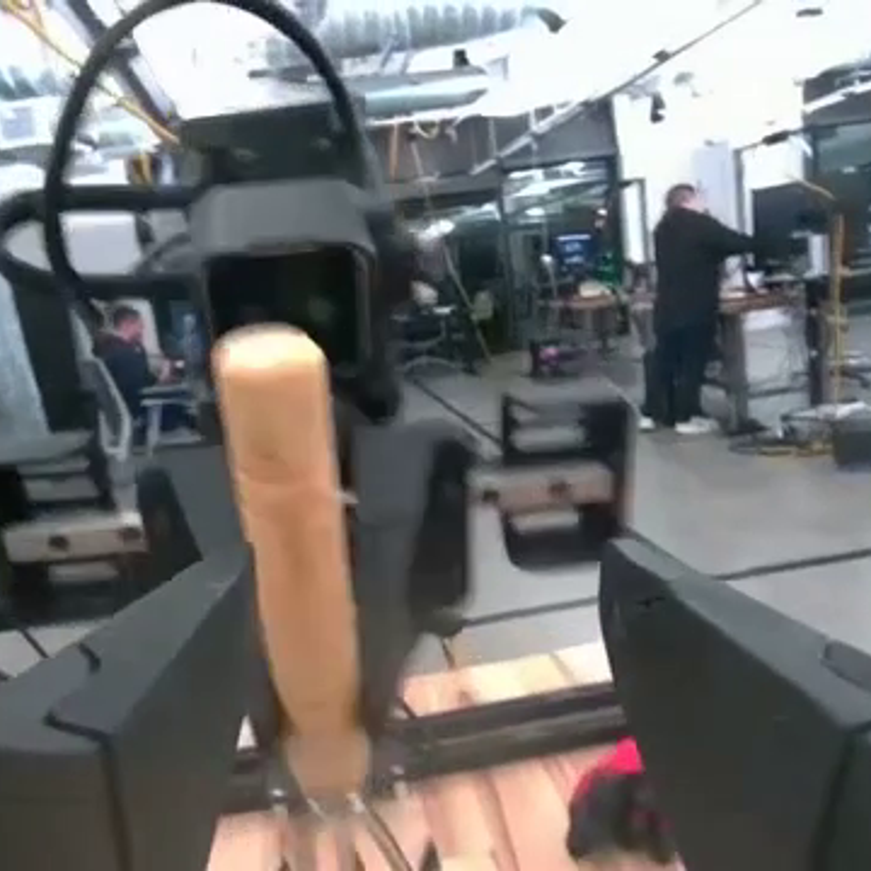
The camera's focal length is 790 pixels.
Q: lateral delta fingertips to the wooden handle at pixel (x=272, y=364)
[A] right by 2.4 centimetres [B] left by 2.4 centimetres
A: [B] left by 2.4 centimetres
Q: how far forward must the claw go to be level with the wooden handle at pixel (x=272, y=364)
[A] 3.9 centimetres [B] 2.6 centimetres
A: [B] 2.6 centimetres
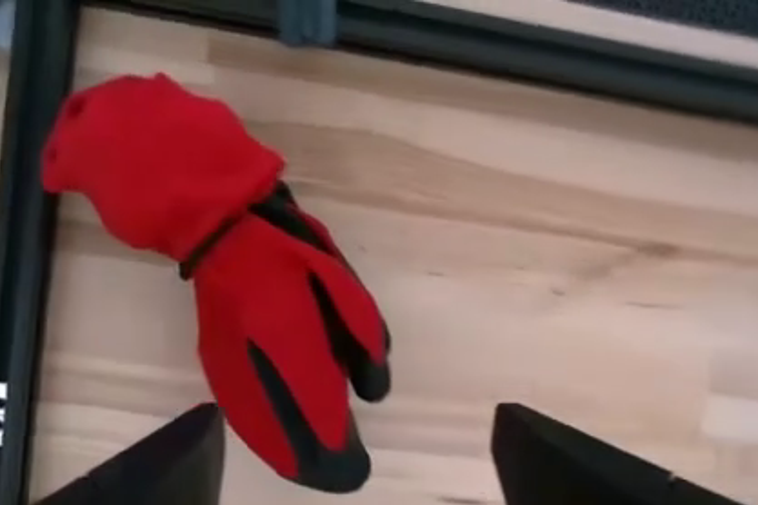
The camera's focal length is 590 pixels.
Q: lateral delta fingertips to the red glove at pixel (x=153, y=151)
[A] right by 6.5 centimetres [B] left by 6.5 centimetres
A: [B] left by 6.5 centimetres
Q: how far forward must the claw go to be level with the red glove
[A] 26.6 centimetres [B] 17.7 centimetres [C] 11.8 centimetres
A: [C] 11.8 centimetres
